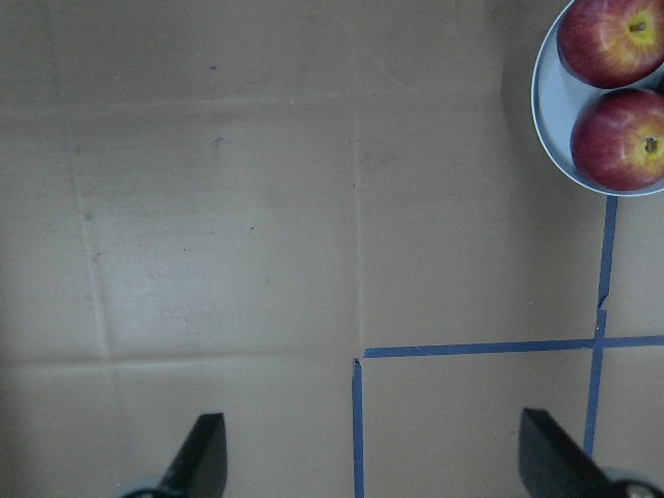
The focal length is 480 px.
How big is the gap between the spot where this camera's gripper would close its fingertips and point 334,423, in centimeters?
34.7

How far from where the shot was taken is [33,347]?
18.13 inches

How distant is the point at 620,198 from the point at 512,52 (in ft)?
0.54

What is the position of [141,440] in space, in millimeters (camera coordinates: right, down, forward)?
(-194, 193, 488)

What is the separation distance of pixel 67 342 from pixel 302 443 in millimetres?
250

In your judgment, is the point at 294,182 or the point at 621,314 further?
the point at 621,314

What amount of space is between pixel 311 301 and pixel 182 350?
135 millimetres

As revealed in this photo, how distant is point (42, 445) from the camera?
48.6cm

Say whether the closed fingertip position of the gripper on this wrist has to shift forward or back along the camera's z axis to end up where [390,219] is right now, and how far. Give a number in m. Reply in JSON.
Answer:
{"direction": "forward", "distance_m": 0.278}

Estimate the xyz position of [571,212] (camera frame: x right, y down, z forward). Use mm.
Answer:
(216, -35, 438)

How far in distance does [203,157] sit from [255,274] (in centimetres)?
11.5

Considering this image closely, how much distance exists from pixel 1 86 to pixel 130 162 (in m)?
0.12

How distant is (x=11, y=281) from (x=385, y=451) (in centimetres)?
39.7

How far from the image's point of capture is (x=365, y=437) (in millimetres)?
491

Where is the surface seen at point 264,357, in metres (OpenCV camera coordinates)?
(-0.067, 0.104, 0.469)

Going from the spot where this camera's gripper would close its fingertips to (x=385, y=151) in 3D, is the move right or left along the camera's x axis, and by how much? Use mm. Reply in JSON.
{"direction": "right", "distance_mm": 34}

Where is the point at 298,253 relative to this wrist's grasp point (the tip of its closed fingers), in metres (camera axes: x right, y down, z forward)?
(-0.045, -0.055, 0.284)

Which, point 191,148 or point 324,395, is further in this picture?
point 324,395

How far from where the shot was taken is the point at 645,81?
1.286 feet

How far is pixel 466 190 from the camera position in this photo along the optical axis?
43.3 cm

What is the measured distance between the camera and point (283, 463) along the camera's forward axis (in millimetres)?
497

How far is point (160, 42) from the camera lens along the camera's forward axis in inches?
15.78

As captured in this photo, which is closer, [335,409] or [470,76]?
[470,76]

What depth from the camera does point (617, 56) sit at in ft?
1.12

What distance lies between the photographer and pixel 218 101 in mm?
412
